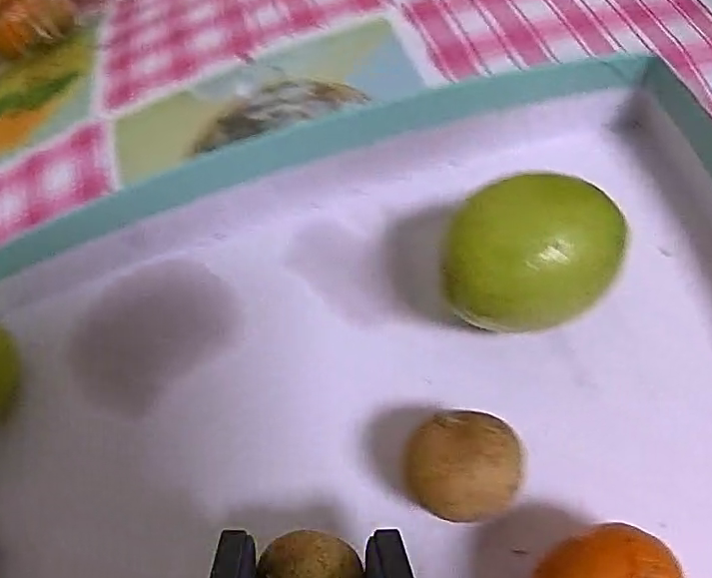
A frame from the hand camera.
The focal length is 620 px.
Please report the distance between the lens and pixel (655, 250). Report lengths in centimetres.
Maybe 16.4 centimetres.
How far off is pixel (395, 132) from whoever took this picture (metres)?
The depth is 0.179 metres.
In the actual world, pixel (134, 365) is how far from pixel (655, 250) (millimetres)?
Close to 159 millimetres.
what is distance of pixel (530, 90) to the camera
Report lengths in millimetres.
Its depth is about 174 millimetres.
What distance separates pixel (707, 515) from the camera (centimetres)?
Around 12.6 centimetres.
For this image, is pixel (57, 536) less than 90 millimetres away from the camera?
no
